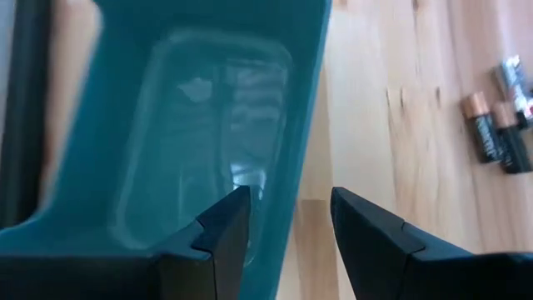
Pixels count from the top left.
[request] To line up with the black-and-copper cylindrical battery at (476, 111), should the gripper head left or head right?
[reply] right
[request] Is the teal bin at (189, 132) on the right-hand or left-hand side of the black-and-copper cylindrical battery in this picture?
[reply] left
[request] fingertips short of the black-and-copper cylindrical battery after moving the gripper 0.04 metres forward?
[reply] Yes.
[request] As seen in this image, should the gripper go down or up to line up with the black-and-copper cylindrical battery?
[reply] up
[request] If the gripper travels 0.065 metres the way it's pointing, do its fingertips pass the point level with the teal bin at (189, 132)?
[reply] No.
